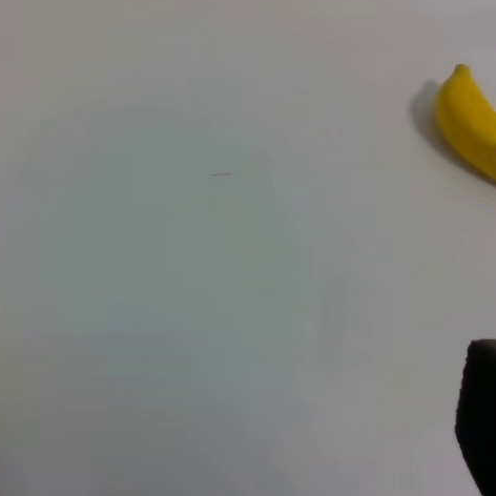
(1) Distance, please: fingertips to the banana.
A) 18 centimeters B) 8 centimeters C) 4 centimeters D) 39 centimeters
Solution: D
